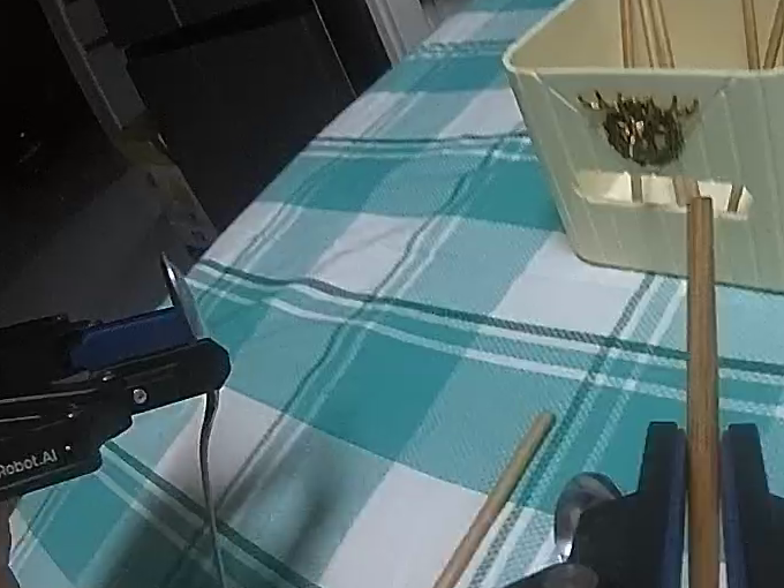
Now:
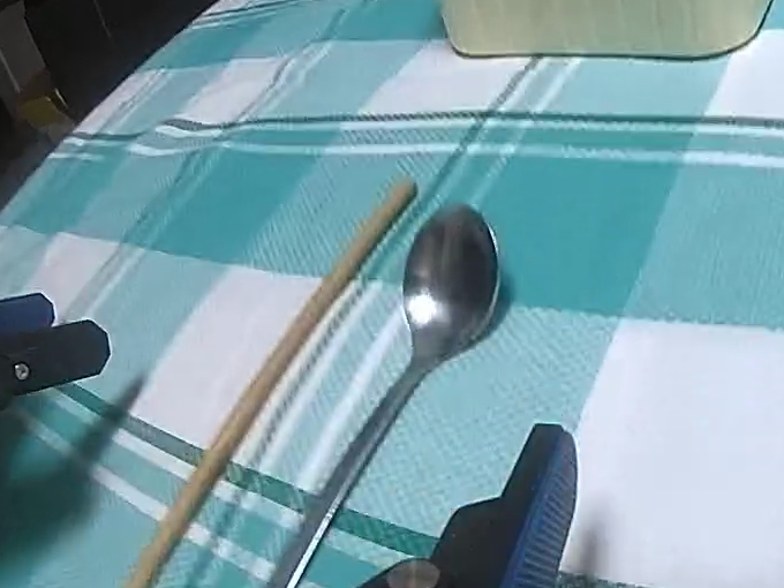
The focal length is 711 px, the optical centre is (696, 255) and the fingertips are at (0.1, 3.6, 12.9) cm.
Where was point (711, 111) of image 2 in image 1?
out of view
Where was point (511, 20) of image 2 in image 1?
[626, 241]
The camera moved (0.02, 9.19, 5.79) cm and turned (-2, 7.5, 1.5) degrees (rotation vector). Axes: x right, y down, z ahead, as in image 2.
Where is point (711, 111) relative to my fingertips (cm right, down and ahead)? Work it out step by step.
In image 1: out of view, so can't triangulate
Depth by eye ≈ 27.0 cm
Right of the camera = (x − centre x) × depth / focal length = (711 − 696) × 27.0 / 711 = 0.6 cm
Down from the camera = (y − centre y) × depth / focal length = (111 − 255) × 27.0 / 711 = -5.5 cm
From the fingertips = (right, down, depth) − fingertips = (0.6, -5.5, 27.0) − (0.1, 3.6, 12.9) = (0.5, -9.1, 14.1) cm
Between the fingers? no
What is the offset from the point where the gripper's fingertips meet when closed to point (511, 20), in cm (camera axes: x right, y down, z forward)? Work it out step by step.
In image 1: (626, 241)
Lens distortion: too large to triangulate
Depth by eye ≈ 30.9 cm
Right of the camera ≈ -8.6 cm
Down from the camera ≈ -10.9 cm
From the fingertips = (right, down, depth) − fingertips = (-8.6, -10.9, 30.9) − (0.1, 3.6, 12.9) = (-8.7, -14.5, 18.0) cm
Between the fingers? no
